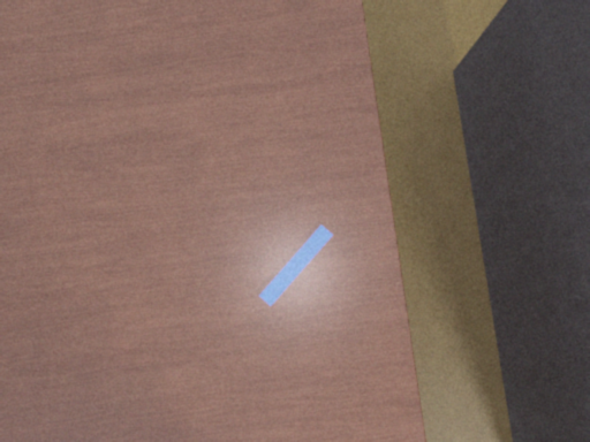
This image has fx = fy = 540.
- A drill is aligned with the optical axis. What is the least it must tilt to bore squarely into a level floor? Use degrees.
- 6°
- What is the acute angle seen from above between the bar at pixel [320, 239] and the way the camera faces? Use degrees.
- 40°
